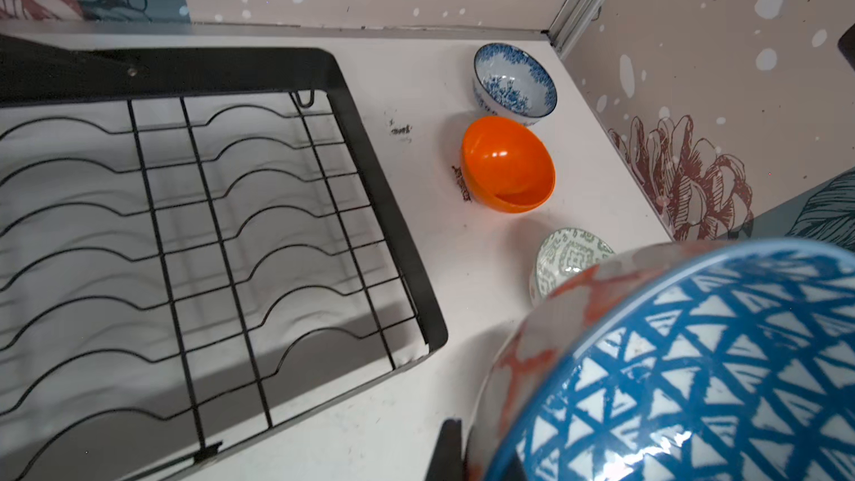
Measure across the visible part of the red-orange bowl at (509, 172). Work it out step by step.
Physical size ≈ 10.7 cm
Opposite edges: (461, 164), (553, 164)
Size in the image = 553 - 461 = 92 px
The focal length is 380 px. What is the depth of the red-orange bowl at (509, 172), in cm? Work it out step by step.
Distance = focal length × physical size / size in the image = 380 × 10.7 / 92 = 44.2 cm
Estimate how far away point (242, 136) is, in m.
0.351
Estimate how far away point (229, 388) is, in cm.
27.4
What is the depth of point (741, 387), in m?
0.116
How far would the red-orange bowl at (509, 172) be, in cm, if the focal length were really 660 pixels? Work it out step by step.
Distance = focal length × physical size / size in the image = 660 × 10.7 / 92 = 76.8 cm
